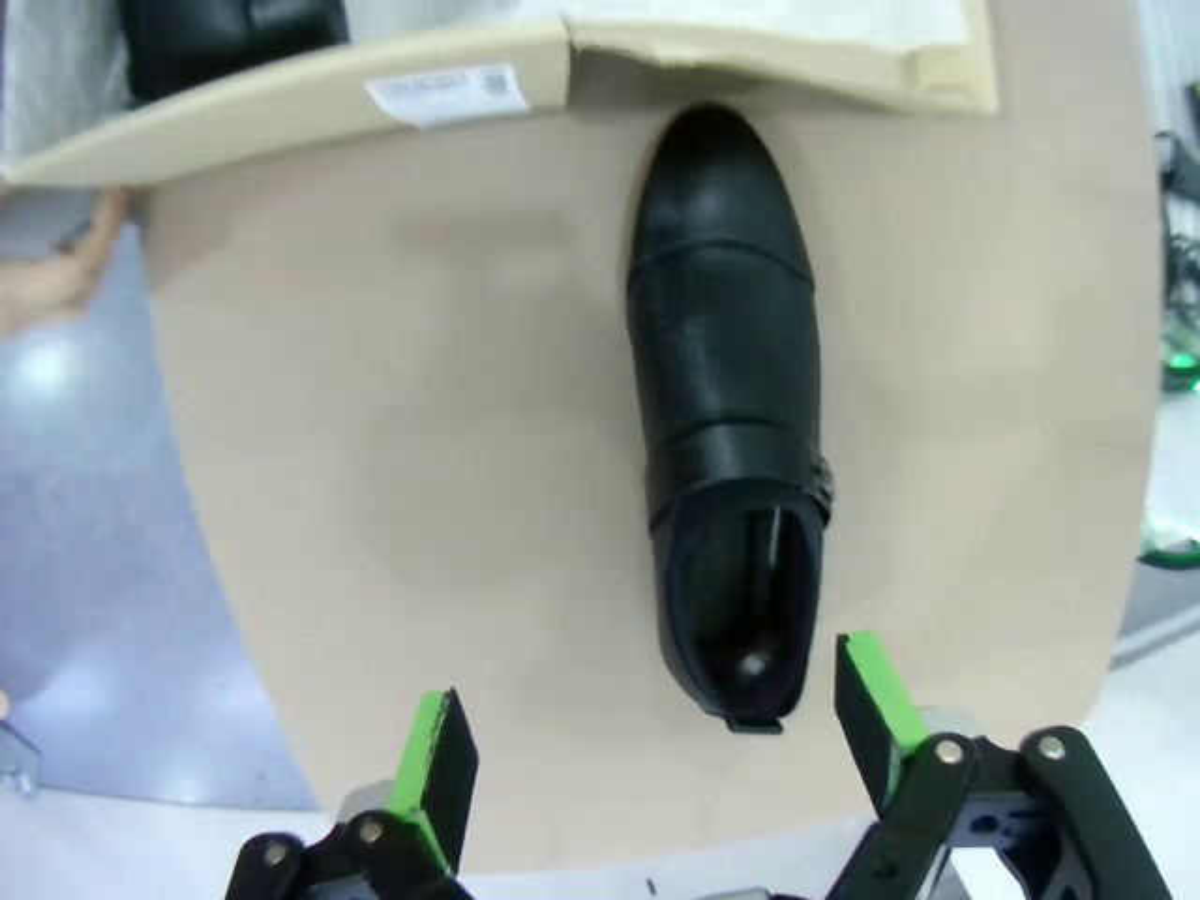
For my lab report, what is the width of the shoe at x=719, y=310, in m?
0.076 m or so.
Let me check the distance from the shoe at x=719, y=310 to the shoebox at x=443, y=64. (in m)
Looks like 0.143 m.
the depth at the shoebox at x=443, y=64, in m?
About 0.175 m from the camera.
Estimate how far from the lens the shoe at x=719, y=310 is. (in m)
0.266 m, roughly.
